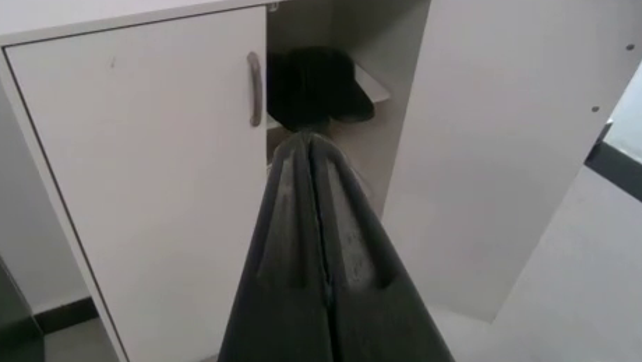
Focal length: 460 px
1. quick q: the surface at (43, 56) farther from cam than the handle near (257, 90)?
No
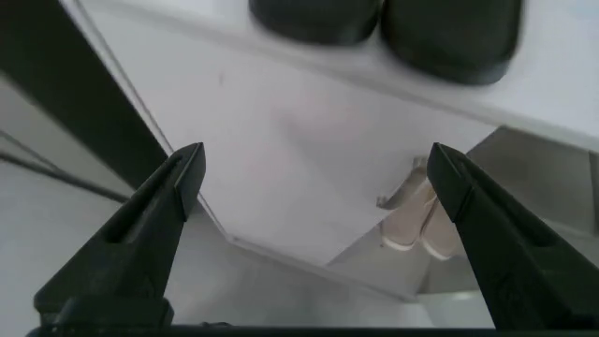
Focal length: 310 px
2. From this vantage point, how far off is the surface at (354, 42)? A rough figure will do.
19 cm
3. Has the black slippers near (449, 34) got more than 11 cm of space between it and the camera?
Yes
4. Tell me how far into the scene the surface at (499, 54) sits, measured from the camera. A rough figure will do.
18 cm
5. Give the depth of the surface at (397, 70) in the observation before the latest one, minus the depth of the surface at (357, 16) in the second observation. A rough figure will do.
42 cm
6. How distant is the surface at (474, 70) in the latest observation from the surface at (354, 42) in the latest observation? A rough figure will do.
7 cm
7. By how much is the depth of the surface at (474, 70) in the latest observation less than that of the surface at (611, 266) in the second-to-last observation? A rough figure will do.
88 cm
